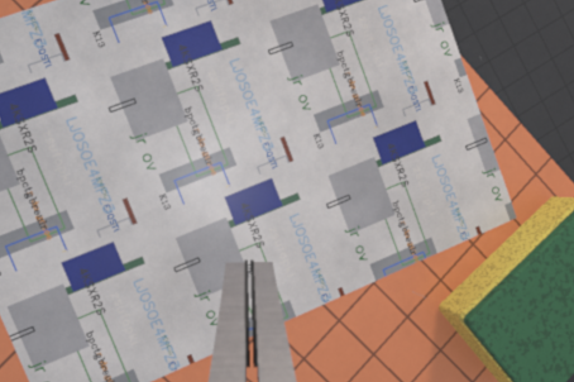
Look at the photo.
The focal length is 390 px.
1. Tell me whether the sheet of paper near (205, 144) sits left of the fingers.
Yes.
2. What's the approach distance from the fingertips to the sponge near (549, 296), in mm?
56
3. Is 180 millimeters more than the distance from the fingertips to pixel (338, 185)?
Yes.
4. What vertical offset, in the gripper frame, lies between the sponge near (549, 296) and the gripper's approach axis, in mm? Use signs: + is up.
-61
